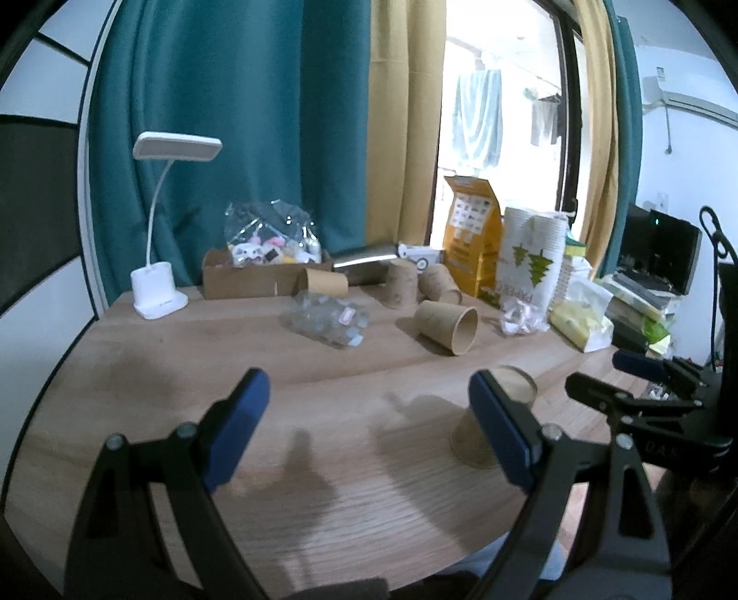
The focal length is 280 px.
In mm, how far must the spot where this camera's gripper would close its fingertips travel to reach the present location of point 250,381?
54

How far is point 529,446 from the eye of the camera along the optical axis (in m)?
0.07

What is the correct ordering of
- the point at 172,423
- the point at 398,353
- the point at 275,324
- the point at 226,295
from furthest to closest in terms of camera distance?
the point at 226,295, the point at 275,324, the point at 398,353, the point at 172,423

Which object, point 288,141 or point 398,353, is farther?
point 288,141

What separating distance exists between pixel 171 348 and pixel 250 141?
1.391 feet

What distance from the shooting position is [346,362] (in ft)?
1.22

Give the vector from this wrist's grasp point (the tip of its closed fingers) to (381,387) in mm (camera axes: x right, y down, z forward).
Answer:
(16, 69, 200)

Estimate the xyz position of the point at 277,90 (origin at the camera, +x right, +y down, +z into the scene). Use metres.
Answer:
(-0.194, -0.453, 0.464)

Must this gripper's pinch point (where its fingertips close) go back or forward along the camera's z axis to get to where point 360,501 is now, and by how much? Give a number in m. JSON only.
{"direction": "forward", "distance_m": 0.061}

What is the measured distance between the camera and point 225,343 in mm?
377

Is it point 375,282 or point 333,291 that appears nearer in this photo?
point 333,291

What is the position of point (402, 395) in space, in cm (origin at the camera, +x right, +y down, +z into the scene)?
(4.0, 11.1, 31.9)

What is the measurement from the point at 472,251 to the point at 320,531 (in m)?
0.57

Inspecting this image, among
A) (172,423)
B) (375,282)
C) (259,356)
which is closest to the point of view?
(172,423)

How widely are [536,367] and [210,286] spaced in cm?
58.8

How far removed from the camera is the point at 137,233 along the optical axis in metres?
0.42

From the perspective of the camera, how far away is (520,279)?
50.0 cm

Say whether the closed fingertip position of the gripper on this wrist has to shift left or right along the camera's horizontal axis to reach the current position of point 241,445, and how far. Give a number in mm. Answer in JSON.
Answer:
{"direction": "left", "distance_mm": 44}

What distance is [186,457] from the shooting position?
60 millimetres

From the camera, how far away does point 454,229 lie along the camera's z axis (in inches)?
25.17

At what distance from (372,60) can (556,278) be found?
566mm

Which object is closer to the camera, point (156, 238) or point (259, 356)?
point (259, 356)

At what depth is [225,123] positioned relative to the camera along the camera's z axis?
1.437ft

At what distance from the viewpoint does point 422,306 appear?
0.43 metres

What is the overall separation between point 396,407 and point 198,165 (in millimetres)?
573

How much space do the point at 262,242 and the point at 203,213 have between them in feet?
0.52

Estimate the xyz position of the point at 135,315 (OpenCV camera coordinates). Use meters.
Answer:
(-0.437, 0.027, 0.401)
